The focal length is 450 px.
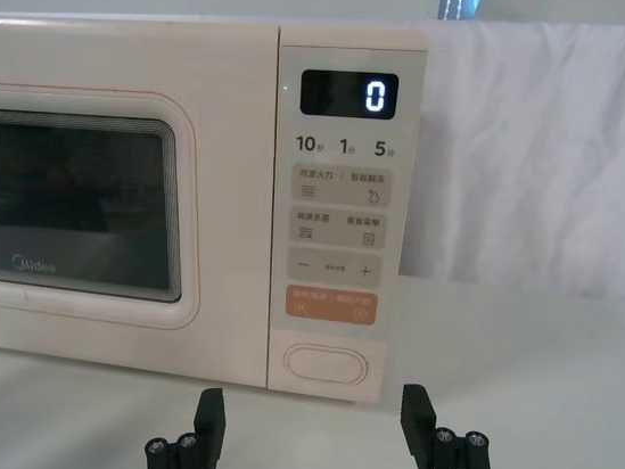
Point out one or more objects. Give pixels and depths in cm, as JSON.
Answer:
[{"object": "orange key", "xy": [332, 305], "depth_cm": 28.6}]

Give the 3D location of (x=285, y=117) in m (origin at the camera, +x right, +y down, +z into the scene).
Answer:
(-0.016, -0.065, 0.254)

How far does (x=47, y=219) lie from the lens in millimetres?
300

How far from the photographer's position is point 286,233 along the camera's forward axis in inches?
10.85

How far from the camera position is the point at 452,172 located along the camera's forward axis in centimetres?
57.0

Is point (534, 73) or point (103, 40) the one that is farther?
point (534, 73)

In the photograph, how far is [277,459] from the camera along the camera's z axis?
0.906 ft

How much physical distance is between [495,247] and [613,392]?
0.831ft

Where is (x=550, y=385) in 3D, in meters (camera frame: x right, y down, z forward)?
(0.195, 0.124, 0.370)

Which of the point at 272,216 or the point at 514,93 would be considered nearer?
the point at 272,216

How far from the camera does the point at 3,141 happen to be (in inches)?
11.10

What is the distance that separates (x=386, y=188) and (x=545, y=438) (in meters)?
0.213

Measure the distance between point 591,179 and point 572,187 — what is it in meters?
0.023

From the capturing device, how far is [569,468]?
28.9 cm

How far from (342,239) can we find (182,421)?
166 mm

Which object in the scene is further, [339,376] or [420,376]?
[420,376]

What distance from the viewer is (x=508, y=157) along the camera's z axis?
1.833 ft

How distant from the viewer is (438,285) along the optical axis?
1.751 ft
